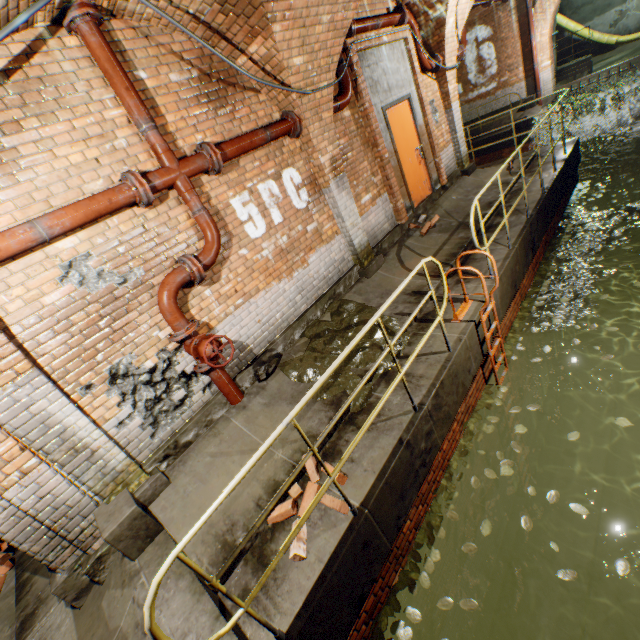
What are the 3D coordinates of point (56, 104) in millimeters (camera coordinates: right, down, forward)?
(-2527, -2066, 3068)

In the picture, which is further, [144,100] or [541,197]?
[541,197]

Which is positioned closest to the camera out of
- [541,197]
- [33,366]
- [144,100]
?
[33,366]

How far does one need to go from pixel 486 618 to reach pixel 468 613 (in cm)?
49

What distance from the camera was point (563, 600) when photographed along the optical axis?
5.21 metres

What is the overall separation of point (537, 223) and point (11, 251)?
26.3ft

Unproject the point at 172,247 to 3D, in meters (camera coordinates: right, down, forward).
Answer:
(-1.77, -0.87, 3.85)

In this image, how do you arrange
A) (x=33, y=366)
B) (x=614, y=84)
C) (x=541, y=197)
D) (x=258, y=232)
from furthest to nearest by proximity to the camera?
(x=614, y=84)
(x=541, y=197)
(x=258, y=232)
(x=33, y=366)

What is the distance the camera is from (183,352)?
3.99m

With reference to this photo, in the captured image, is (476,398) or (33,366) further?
(476,398)

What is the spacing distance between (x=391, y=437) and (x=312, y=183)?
4114 millimetres

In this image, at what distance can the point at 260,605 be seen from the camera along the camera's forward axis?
2.61 meters

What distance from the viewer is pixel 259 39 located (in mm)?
3834

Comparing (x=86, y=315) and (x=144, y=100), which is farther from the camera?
(x=144, y=100)

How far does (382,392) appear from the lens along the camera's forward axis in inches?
158

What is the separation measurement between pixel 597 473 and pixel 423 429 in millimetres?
5642

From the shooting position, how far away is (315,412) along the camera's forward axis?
4035 millimetres

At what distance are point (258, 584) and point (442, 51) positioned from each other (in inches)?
402

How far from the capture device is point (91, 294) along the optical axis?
3316 millimetres

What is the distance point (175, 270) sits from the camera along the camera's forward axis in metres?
3.75

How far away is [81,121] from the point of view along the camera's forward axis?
10.5 feet

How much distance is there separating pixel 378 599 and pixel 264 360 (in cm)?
300

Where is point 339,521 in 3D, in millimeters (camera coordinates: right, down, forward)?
(177, 1826, 2900)
